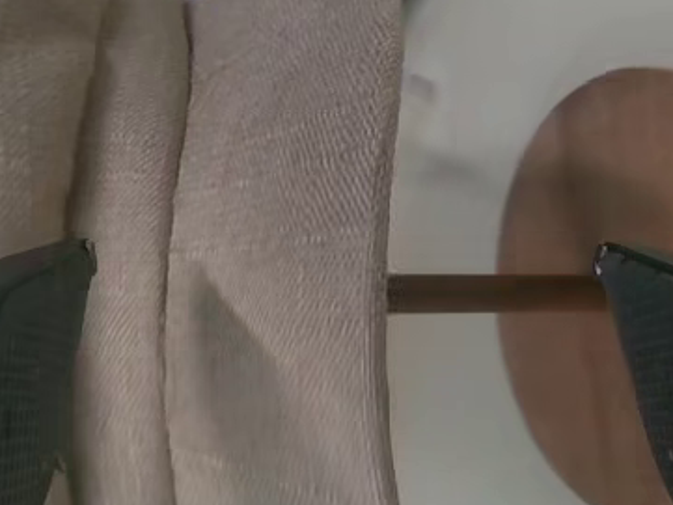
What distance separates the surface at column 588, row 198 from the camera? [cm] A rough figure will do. 27
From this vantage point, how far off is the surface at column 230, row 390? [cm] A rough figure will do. 12
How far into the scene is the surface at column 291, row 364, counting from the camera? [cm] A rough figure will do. 11
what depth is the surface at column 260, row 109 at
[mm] 124
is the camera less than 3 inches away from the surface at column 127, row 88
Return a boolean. False
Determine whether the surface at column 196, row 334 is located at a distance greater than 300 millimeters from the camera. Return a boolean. False
